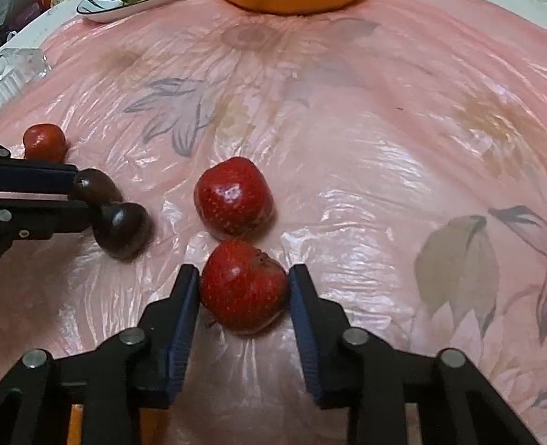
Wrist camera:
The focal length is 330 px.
1. how far away is the spot at 279,106 from the camera in this shot
(Unit: centimetres) Number only.
18.6
2. how far away is the red strawberry-like fruit at 243,285 from the camera in this shot
(Unit: centimetres) Number only.
10.6
3. how far away is the spot at 389,282 from the camera in this shot
(Unit: centimetres) Number only.
13.0
4. how far away is the spot at 293,285 from the camera in this shot
(Unit: centimetres) Number only.
11.1
5. how far away is the spot at 93,63 from the camera in this shot
(Unit: centimetres) Number only.
23.2
6. how far away is the spot at 139,199 from the camera in this shot
(Unit: centimetres) Number only.
16.2
7. What's the range from the camera to the spot at 328,143, in centimetres? Number only.
16.9
8. Distance between the spot at 293,285 and the red strawberry-like fruit at 243,285 please
(Unit: centimetres) Number only.
1.7
